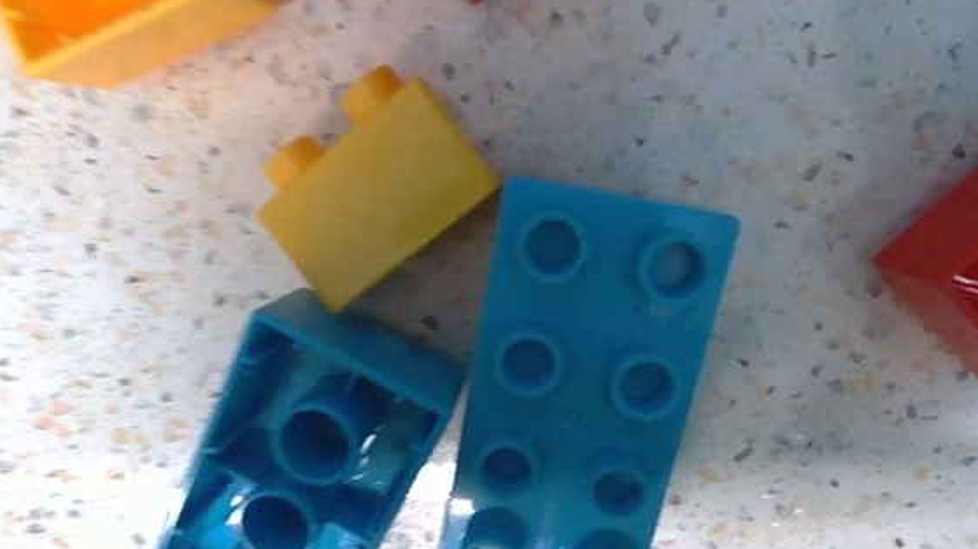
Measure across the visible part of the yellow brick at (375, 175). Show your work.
Real size ≈ 3.1 cm
Opposite edges: (282, 248), (451, 117)
Apparent size = √((451 - 282)² + (248 - 117)²) = 214 px
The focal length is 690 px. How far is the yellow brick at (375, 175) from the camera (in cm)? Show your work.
Depth = focal length × real size / apparent size = 690 × 3.1 / 214 = 10.0 cm
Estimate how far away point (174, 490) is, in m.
0.133
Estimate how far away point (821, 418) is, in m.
0.114
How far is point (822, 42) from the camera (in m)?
0.100
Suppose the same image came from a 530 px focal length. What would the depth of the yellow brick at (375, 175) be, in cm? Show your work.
Depth = focal length × real size / apparent size = 530 × 3.1 / 214 = 7.7 cm
